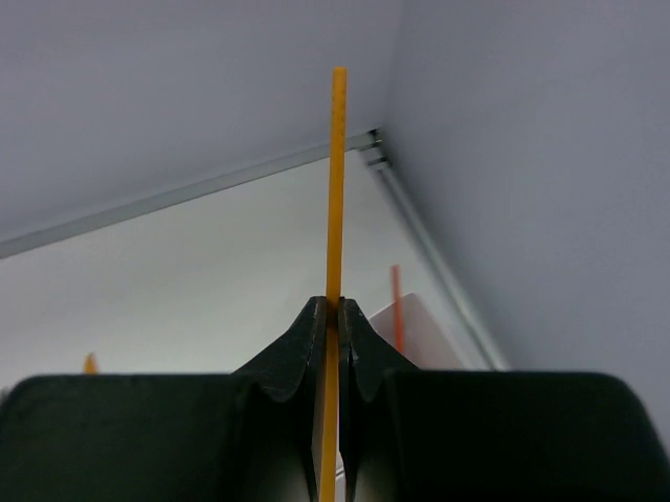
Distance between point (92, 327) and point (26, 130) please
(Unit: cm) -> approx. 21.8cm
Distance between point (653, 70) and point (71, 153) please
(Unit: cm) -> approx. 52.5cm
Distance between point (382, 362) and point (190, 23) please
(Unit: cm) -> approx. 40.9cm
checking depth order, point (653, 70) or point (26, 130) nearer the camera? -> point (653, 70)
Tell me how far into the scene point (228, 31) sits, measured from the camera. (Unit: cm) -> approx. 40.8cm
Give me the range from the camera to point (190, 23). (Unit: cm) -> approx. 38.6cm
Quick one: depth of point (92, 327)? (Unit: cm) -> approx. 46.2cm
